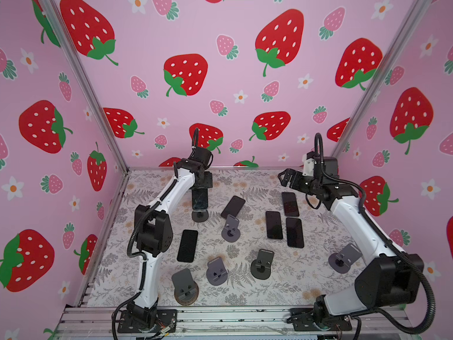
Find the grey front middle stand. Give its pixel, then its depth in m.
(217, 274), 0.805 m
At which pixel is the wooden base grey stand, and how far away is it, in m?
(185, 284), 0.752 m
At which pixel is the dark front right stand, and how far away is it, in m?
(261, 267), 0.825 m
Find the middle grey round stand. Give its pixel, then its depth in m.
(231, 232), 0.920 m
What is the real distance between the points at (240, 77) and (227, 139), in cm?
31.6
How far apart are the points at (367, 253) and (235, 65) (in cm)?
78.2
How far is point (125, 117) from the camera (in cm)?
101.8
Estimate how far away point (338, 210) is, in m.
0.564
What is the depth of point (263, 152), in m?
1.182
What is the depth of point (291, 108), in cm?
99.9
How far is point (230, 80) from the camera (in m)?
0.901
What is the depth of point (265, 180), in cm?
118.7
